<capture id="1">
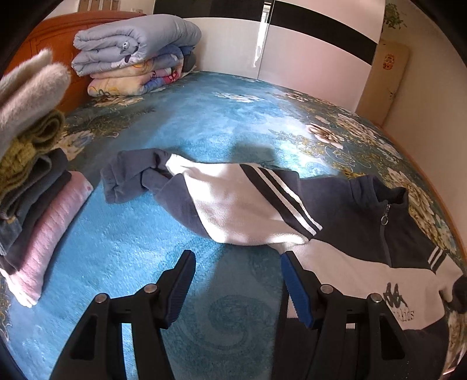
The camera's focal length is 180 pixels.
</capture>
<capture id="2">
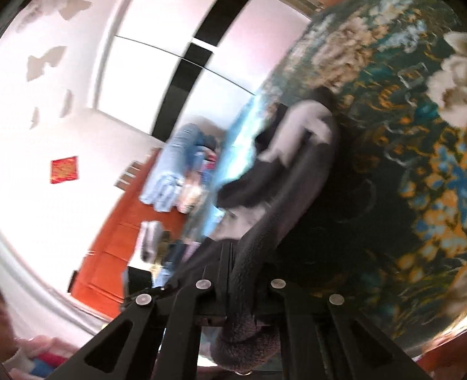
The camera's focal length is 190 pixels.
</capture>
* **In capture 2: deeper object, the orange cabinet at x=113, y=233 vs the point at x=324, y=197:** the orange cabinet at x=113, y=233
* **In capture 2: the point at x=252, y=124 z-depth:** 98.4 cm
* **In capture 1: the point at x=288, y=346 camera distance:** 14.7 cm
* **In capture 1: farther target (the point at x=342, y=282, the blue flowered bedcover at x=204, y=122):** the blue flowered bedcover at x=204, y=122
